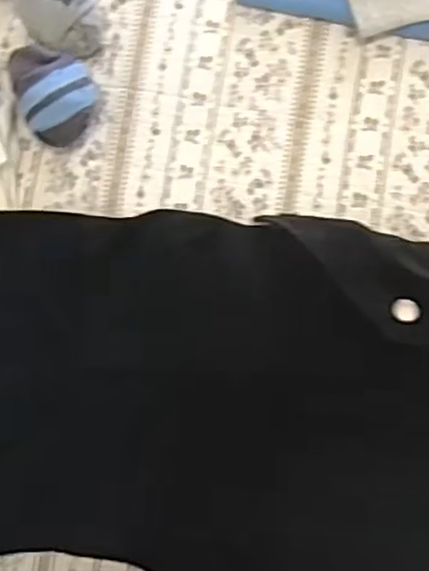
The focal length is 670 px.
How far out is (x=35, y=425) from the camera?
0.536 metres

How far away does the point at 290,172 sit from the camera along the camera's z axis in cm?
56.8

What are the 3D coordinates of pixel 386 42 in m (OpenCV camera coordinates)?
(0.145, -0.206, 0.563)

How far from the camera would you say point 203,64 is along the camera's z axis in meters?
0.566

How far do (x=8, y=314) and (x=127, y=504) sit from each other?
0.574 ft

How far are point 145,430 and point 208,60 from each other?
12.32 inches

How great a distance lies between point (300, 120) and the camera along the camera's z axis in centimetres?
56.8

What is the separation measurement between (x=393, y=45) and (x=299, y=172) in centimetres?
13.3

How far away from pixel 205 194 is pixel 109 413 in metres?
0.196

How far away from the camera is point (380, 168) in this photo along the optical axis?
22.01 inches

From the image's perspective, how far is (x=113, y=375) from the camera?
55.1 cm

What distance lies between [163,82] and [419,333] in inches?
11.32

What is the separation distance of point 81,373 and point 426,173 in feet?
1.066

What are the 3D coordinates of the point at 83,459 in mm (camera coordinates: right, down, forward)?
(-103, 135, 542)

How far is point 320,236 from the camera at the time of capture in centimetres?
52.5

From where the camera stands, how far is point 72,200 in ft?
1.893

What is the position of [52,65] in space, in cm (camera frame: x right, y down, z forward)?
(-13.2, -18.0, 52.7)

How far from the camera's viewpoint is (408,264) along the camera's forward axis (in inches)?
20.15
